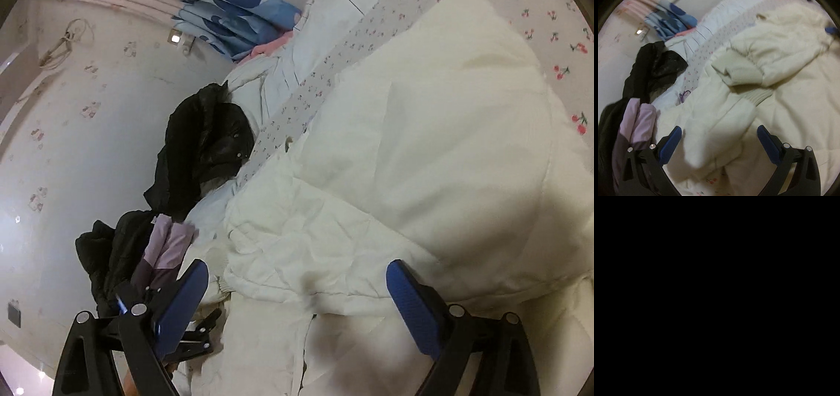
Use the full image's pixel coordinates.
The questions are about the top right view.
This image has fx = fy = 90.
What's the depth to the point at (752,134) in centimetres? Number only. 12.2
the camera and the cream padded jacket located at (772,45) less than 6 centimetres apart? No.
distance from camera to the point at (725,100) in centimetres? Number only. 13.6
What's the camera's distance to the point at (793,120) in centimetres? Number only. 9.4
